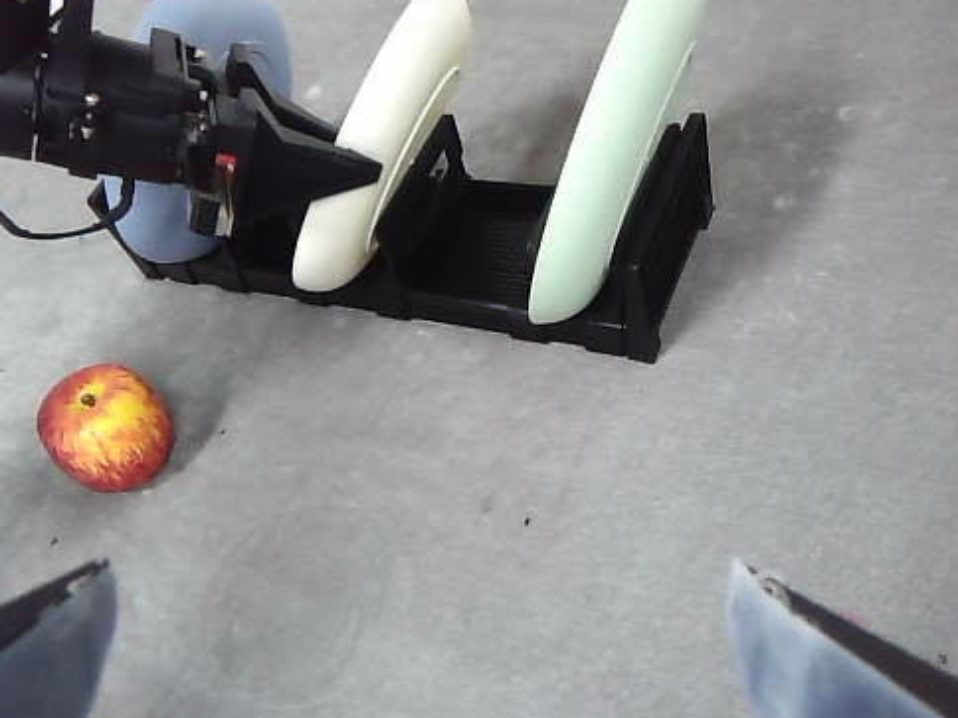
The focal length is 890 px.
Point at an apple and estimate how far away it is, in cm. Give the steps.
Position in the image: (103, 426)
Edge pixels: (64, 380), (150, 478)
Size in pixels = sqrt((150 - 64)**2 + (478 - 380)**2) = 130 px
Actual size ~ 7.8 cm
Distance from the camera = focal length * actual size / size in pixels = 890 * 7.8 / 130 = 53.4 cm
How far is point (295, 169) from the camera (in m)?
0.431
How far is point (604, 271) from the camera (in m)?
0.447
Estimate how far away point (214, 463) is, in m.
0.550
